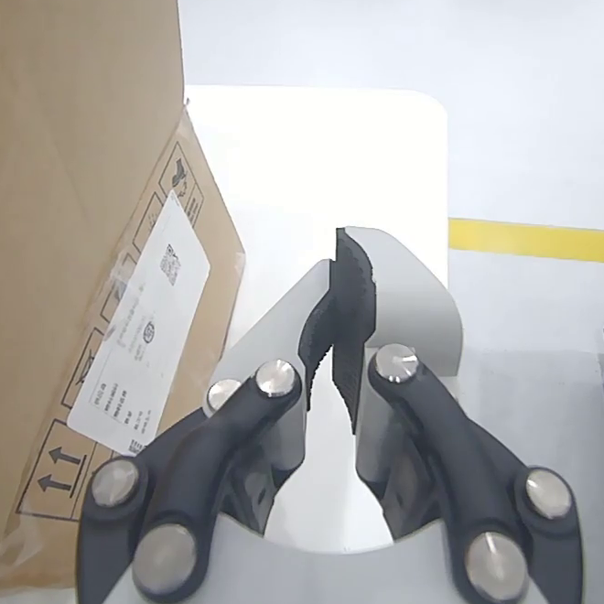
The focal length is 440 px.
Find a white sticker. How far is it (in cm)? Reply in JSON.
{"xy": [119, 404], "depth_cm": 21.1}
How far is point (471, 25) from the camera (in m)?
1.678
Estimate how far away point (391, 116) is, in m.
0.469
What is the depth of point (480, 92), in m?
1.449
